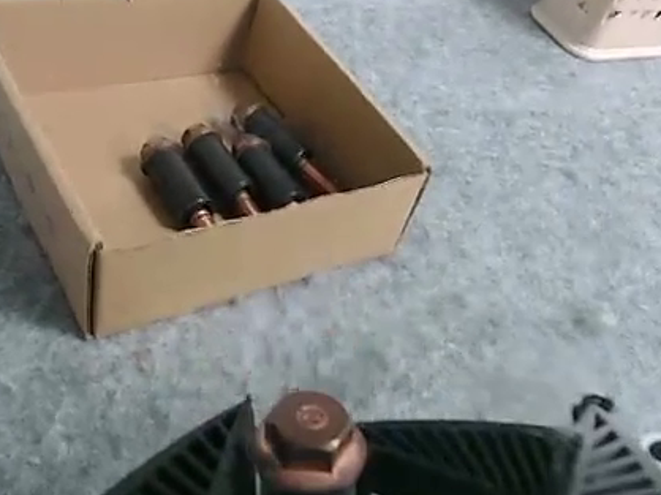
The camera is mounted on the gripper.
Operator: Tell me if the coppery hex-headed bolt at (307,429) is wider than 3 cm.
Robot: No.
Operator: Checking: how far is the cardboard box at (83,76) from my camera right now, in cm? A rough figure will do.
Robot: 36 cm.
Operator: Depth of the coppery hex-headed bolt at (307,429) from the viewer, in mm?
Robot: 120 mm.
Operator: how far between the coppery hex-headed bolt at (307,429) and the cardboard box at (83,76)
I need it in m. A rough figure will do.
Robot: 0.29 m.
